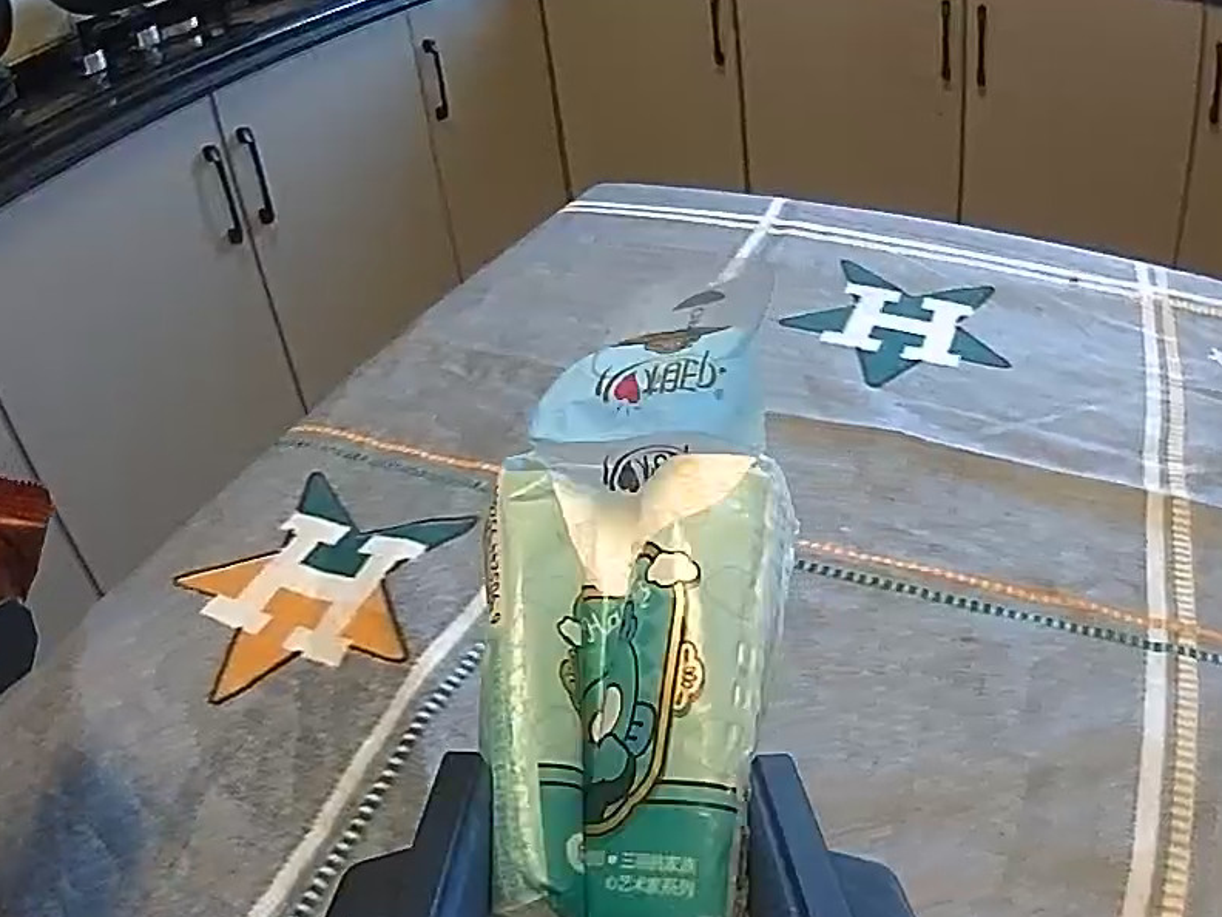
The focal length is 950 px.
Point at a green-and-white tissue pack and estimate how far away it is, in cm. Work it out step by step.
Location: (645, 522)
Opposite edges: (489, 615), (779, 624)
Apparent size = √((779 − 489)² + (624 − 615)²) = 290 px
Real size ≈ 3.8 cm
Depth = focal length × real size / apparent size = 950 × 3.8 / 290 = 12.4 cm
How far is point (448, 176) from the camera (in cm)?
138.3
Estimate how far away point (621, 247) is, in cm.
48.9
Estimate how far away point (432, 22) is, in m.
1.25
